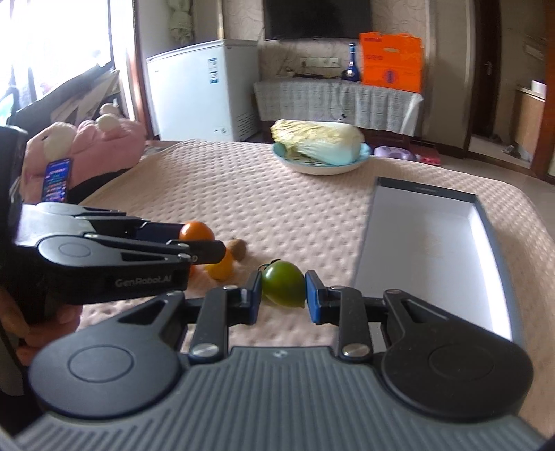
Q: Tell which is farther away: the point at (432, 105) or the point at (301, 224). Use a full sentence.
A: Looking at the point at (432, 105) and the point at (301, 224), the one further back is the point at (432, 105).
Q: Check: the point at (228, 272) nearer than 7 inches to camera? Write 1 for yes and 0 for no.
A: 0
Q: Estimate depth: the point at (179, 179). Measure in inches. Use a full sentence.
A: In camera coordinates, the point at (179, 179) has a depth of 19.7 inches.
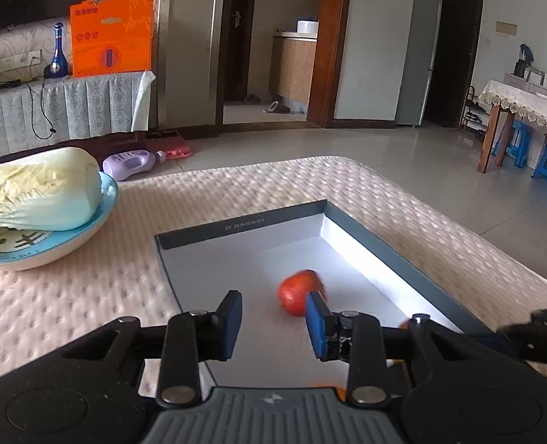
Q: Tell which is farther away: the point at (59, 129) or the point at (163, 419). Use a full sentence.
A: Looking at the point at (59, 129) and the point at (163, 419), the one further back is the point at (59, 129).
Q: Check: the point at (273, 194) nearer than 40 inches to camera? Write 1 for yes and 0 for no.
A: 1
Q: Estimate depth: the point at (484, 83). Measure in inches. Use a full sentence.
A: In camera coordinates, the point at (484, 83) has a depth of 127.2 inches.
